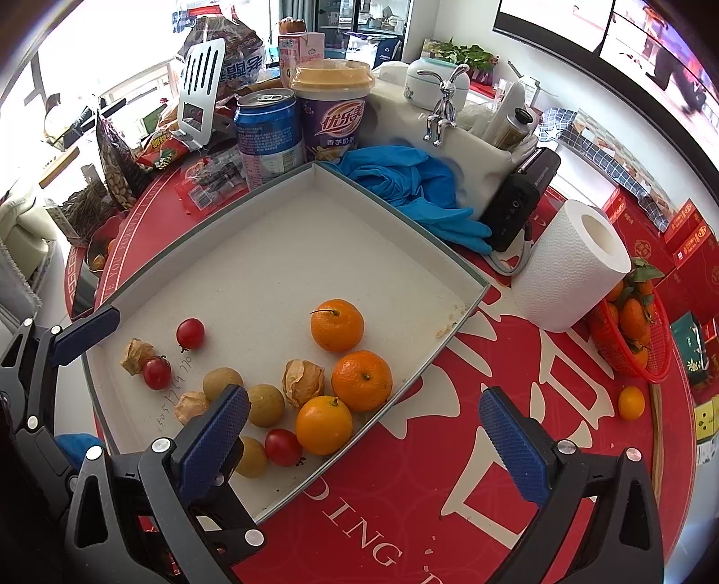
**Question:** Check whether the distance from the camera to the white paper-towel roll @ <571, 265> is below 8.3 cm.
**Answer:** No.

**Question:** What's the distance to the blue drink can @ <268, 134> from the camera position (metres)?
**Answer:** Roughly 0.198 m.

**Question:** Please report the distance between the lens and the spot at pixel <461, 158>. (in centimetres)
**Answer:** Roughly 21.3 cm.

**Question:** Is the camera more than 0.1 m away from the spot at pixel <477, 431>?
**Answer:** Yes.

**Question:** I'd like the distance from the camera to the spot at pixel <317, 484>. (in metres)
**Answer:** Roughly 0.151 m.

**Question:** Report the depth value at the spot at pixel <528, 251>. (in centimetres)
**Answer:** Roughly 20.5 cm.

